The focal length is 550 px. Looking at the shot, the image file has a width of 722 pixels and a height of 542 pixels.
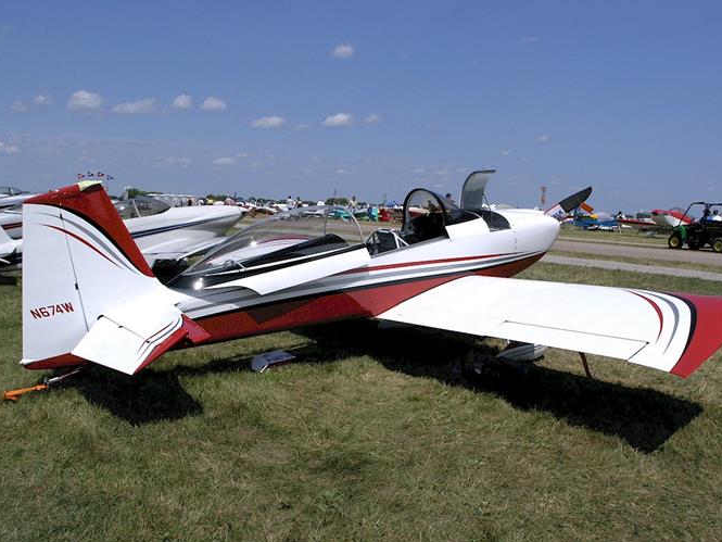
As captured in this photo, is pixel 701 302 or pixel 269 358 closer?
pixel 701 302

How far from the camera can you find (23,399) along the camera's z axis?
4799mm

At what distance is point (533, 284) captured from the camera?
20.2 feet

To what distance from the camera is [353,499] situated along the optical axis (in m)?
3.39

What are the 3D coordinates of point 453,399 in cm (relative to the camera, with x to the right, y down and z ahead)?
(84, 117, 502)

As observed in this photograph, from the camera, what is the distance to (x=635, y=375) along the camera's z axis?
576cm

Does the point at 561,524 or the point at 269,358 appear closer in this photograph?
the point at 561,524

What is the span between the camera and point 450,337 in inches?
286

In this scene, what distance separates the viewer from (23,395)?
16.0 ft

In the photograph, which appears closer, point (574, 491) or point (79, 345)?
point (574, 491)

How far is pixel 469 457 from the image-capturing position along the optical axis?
3936mm

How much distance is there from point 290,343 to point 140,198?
814 cm

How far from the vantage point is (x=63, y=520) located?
3154mm

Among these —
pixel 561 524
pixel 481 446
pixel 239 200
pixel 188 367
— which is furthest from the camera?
pixel 239 200

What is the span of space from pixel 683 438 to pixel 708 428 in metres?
0.35

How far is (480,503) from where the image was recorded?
3.36 m

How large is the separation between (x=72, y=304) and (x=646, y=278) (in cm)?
1163

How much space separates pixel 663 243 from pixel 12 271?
26.9m

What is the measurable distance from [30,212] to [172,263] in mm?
8016

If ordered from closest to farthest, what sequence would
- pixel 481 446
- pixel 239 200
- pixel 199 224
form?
pixel 481 446 < pixel 199 224 < pixel 239 200

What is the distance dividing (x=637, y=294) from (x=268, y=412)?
3.53 metres

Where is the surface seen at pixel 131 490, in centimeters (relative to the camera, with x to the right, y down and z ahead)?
(-141, 135, 344)

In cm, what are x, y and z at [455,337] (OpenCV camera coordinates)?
(125, 87, 726)
